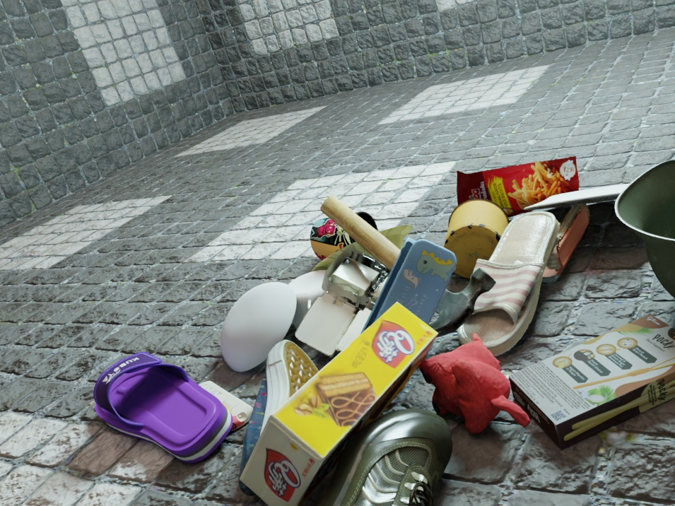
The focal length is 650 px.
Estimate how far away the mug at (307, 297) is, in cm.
100.6
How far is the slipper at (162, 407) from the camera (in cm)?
85.3
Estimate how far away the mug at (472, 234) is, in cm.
102.9
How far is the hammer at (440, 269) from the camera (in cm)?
93.3
